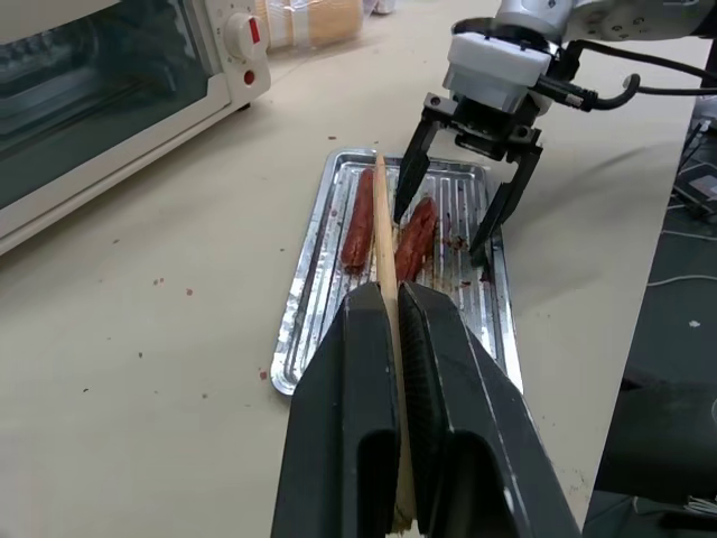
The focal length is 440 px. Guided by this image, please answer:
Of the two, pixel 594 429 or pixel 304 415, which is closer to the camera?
pixel 304 415

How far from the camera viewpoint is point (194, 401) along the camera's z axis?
0.244 m

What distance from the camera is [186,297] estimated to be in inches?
11.63

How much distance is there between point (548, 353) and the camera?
0.244m

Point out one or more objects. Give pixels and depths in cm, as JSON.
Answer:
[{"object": "skewer", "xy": [383, 229], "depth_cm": 12.9}]

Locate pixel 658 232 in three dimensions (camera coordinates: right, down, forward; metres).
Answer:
(0.210, -0.026, 0.303)

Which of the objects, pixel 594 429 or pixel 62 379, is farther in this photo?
pixel 62 379

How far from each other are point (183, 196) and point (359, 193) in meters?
0.148

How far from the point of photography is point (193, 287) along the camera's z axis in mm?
300

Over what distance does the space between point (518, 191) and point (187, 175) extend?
273 millimetres

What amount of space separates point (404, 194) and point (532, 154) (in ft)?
0.289

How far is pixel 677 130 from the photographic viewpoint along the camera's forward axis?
385 millimetres

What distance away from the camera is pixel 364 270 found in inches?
11.57

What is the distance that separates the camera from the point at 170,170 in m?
0.390

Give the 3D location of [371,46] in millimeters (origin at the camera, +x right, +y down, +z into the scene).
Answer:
(19, -276, 541)

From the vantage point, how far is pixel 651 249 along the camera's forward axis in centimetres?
29.3

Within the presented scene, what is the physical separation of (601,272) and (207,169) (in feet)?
1.050

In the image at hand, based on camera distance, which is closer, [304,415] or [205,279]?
[304,415]
